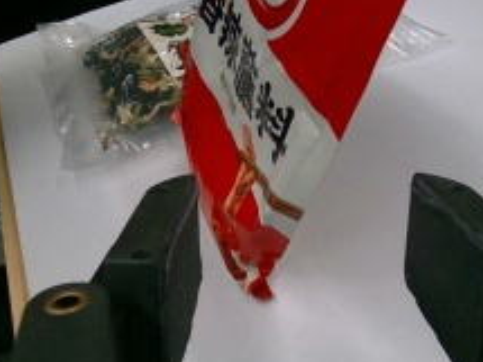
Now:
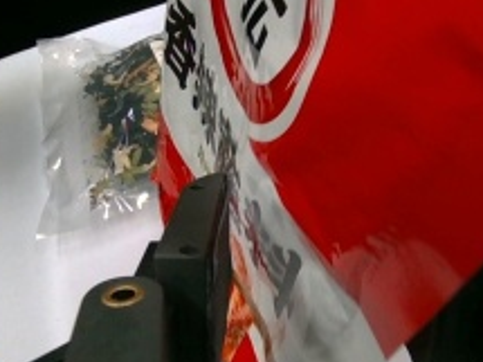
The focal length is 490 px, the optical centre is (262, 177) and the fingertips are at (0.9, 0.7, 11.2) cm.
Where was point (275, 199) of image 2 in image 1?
[282, 72]
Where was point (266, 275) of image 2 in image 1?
[268, 137]
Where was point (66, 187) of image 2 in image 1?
[78, 138]
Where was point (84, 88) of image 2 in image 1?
[83, 63]
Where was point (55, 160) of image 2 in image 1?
[66, 119]
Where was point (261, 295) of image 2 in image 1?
[264, 155]
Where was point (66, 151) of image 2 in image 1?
[75, 111]
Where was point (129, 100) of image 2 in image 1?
[125, 68]
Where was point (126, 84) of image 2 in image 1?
[121, 57]
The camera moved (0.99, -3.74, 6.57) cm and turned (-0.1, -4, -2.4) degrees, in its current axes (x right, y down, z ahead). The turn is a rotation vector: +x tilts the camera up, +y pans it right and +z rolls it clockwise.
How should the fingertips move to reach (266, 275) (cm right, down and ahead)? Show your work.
In image 1: (268, 137)
Lens distortion: small
Without the rotation = (268, 137) rotated by (0.1, 4, 2.4) degrees = (304, 137)
Disparity in y = 137 - 275 = -138 px
Pixels from centre = 137 - 177 = -40 px
Depth = (focal length * move down - pixels from centre * move ahead) / disparity = (490 * (-3.74) - (-40) * 6.57) / (-138) = (-1832.6 - (-262.8)) / (-138) = -1569.8 / (-138) = 11.4 cm
Right of the camera = (x - centre x) * depth / focal length = (266 - 262) * 11.4 / 490 = 0.1 cm
Down from the camera = (y - centre y) * depth / focal length = (275 - 177) * 11.4 / 490 = 2.3 cm
From the fingertips = (right, down, depth) - fingertips = (0.1, 2.3, 11.4) - (0.9, 0.7, 11.2) = (-0.8, 1.6, 0.2) cm
Between the fingers? maybe
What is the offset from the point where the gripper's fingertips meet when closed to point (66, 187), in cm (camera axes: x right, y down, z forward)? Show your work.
In image 1: (78, 138)
Lens distortion: small
Without the rotation = (78, 138) rotated by (0.1, 4, 2.4) degrees = (118, 131)
Disparity in y = 131 - 187 = -56 px
Pixels from centre = 131 - 177 = -46 px
Depth = (focal length * move down - pixels from centre * move ahead) / disparity = (490 * (-3.74) - (-46) * 6.57) / (-56) = (-1832.6 - (-302.22)) / (-56) = -1530.38 / (-56) = 27.3 cm
Right of the camera = (x - centre x) * depth / focal length = (66 - 262) * 27.3 / 490 = -10.9 cm
Down from the camera = (y - centre y) * depth / focal length = (187 - 177) * 27.3 / 490 = 0.6 cm
From the fingertips = (right, down, depth) - fingertips = (-10.9, 0.6, 27.3) - (0.9, 0.7, 11.2) = (-11.8, -0.1, 16.1) cm
Between the fingers? no
